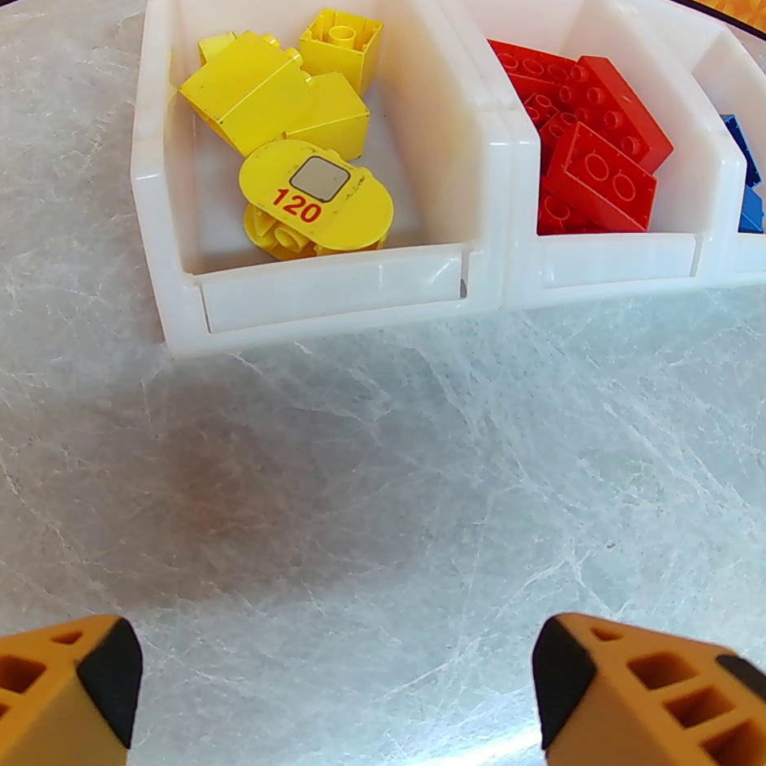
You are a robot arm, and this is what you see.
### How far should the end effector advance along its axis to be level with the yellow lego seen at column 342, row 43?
8.0 in.

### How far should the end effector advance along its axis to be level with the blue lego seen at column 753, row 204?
6.7 in.

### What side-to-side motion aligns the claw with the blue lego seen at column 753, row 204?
10.2 in to the right.

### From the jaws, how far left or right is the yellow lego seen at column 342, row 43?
0.9 in to the right.

